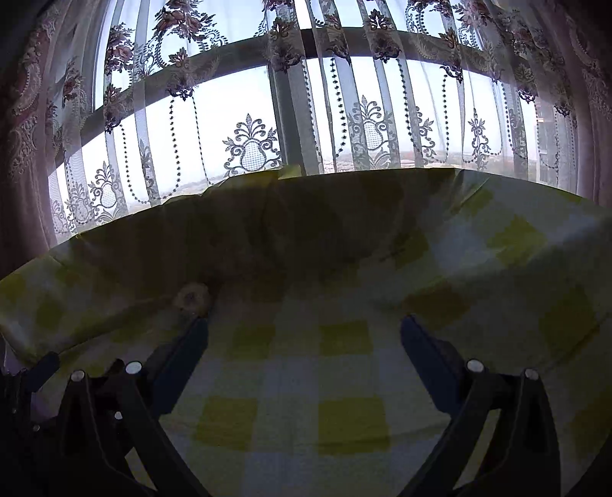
Work out how far pixel (233, 315) is from the camera's viewpoint. Answer in cm. A rough figure will do. Reply in plain English. Answer: It's roughly 32 cm from the lens.
Is pixel (287, 171) or is pixel (262, 110) the farther one from the camera? Reply in plain English. Answer: Pixel (262, 110) is the more distant one.
Which is closest to the camera between pixel (271, 158) and pixel (359, 444)? Reply in plain English. Answer: Going with pixel (359, 444).
Is pixel (413, 190) more than 50 cm from where the picture was taken? Answer: no
What's the distance to pixel (227, 157) from the camera position (cm)? A rough figure will do. Reply in plain English. Answer: 47 cm from the camera.
